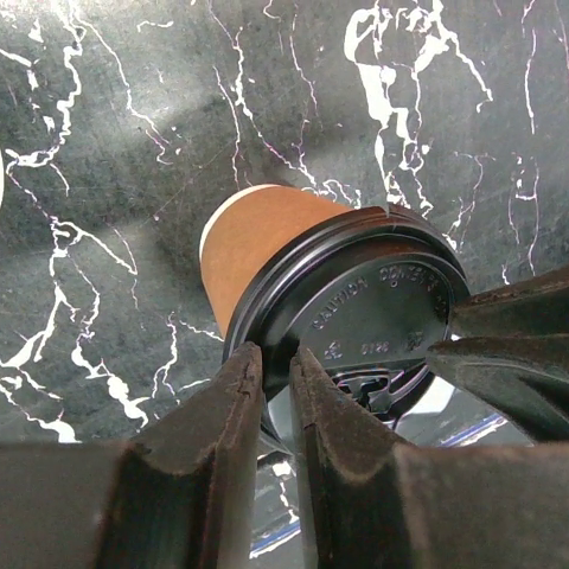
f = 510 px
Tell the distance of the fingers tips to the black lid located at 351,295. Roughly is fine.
3 cm
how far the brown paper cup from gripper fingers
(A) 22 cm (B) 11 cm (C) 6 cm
C
